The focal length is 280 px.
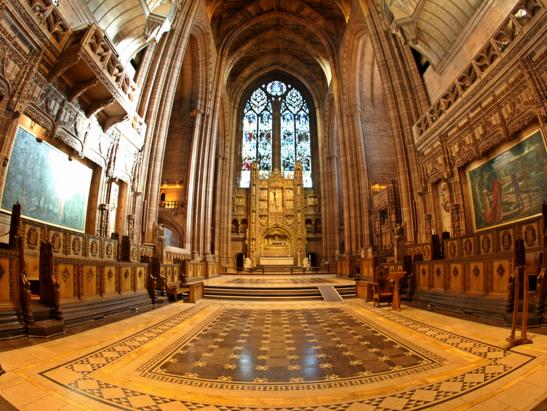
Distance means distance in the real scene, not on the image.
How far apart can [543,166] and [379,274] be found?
15.3 ft

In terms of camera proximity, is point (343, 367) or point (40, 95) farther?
point (40, 95)

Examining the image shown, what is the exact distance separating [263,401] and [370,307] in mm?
5624

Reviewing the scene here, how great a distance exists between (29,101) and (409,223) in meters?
12.7

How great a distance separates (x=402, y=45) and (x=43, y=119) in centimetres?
1357

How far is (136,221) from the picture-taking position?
1076 cm

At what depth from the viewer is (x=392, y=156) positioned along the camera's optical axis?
1912cm

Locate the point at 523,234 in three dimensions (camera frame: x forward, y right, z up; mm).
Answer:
(5850, 5242, -605)

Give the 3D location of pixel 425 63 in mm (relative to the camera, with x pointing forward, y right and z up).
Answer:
(12045, 6523, 6071)

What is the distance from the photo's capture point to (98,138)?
9502 millimetres

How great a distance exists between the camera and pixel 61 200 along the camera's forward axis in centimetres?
815

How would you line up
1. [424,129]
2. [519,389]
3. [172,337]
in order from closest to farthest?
[519,389] → [172,337] → [424,129]

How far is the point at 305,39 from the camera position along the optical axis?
83.7 ft

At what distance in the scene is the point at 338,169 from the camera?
26209 mm

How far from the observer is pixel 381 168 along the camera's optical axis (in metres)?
19.0

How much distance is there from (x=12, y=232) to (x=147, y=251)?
5506 millimetres

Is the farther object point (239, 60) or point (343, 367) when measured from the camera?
point (239, 60)

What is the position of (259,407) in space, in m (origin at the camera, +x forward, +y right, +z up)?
(2.46, -0.12, -1.76)

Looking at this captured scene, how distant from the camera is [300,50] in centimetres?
2738

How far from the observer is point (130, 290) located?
7.48 meters

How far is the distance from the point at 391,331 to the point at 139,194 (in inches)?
394

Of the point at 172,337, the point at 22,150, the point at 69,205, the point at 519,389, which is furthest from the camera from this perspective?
the point at 69,205

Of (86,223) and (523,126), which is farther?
(86,223)
